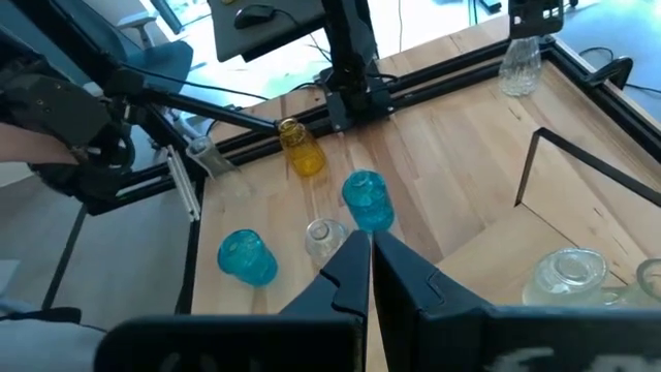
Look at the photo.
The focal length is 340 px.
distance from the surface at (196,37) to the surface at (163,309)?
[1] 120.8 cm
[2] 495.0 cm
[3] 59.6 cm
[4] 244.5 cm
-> 4
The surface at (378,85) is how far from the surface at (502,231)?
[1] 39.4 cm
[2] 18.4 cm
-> 1
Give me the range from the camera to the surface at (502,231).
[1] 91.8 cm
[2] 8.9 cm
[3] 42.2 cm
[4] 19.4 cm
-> 3
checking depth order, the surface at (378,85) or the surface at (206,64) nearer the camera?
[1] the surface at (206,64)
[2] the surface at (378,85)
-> 2
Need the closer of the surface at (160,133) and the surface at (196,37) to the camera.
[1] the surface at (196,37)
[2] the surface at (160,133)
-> 2
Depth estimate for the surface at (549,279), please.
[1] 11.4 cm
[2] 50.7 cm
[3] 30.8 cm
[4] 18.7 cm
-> 3
